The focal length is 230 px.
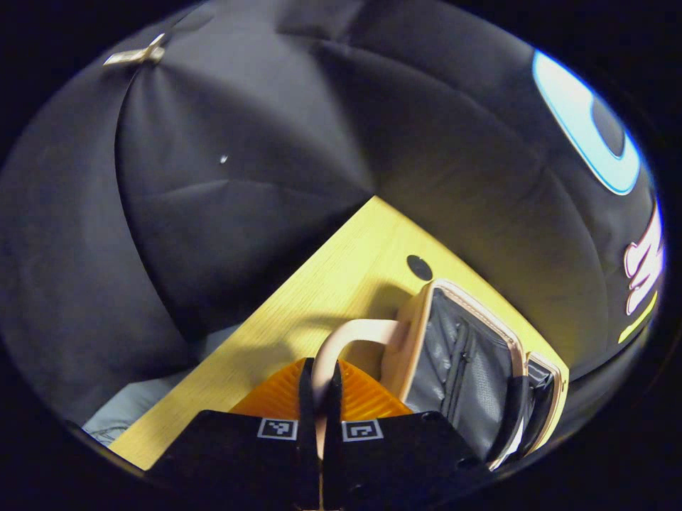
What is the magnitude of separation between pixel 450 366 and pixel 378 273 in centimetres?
17.9

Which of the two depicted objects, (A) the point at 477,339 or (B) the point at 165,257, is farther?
(B) the point at 165,257

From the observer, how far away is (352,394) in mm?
94

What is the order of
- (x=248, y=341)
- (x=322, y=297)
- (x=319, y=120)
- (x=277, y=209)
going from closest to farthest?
1. (x=248, y=341)
2. (x=322, y=297)
3. (x=319, y=120)
4. (x=277, y=209)

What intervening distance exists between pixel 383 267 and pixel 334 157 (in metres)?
0.26

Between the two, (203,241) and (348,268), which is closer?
(348,268)

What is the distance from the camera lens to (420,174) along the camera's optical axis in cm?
37.6

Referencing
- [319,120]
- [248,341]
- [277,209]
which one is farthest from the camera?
[277,209]

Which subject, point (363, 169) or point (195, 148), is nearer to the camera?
point (195, 148)

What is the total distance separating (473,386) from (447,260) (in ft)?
1.03

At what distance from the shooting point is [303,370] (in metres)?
0.12

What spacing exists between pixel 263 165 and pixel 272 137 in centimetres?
6.5

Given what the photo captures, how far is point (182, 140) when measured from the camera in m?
0.25

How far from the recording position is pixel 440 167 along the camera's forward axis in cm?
33.9

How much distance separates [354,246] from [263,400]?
0.929 ft

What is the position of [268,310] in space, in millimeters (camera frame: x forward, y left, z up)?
(211, 71, -61)

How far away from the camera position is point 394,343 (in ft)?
0.63

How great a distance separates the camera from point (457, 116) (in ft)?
0.80

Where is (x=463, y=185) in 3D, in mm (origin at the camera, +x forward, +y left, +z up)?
(340, -213, 137)

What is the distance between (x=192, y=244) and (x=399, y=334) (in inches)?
16.70

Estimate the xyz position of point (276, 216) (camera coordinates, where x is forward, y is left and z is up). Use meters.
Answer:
(0.484, 0.140, 0.099)

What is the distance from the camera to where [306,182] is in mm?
447

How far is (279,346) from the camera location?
0.19 metres
